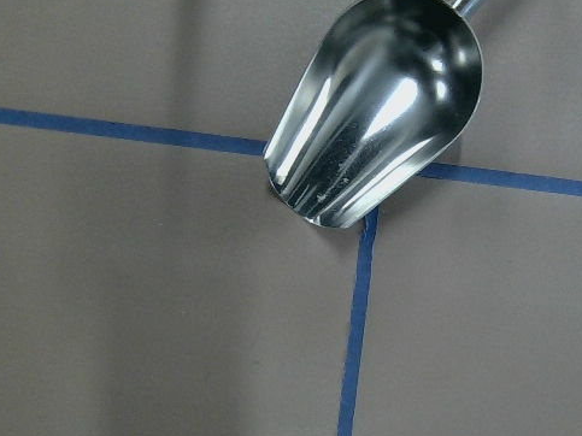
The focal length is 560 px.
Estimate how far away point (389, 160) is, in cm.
34.4
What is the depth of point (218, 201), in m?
0.361
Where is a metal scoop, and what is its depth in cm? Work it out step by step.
Location: (386, 94)
Endpoints: (314, 55), (455, 136)
Size in the image = sqrt((455 - 314)^2 + (136 - 55)^2) = 163 px
Physical size: about 9.7 cm
Distance from the camera = focal length * physical size / size in the image = 560 * 9.7 / 163 = 33.3 cm
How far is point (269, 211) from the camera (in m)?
0.363
